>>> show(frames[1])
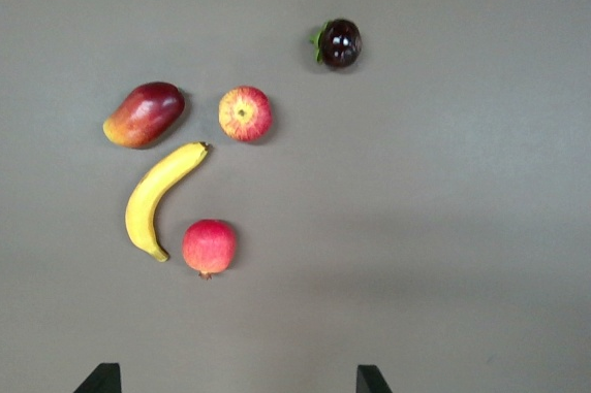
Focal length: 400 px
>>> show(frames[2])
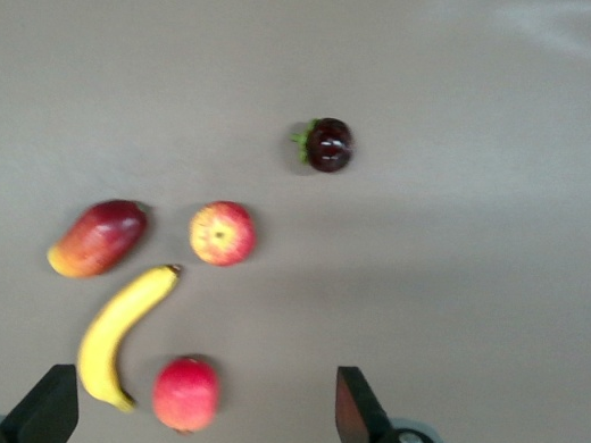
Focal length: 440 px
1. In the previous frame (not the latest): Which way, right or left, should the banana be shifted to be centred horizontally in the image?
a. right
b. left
a
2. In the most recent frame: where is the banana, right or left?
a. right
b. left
b
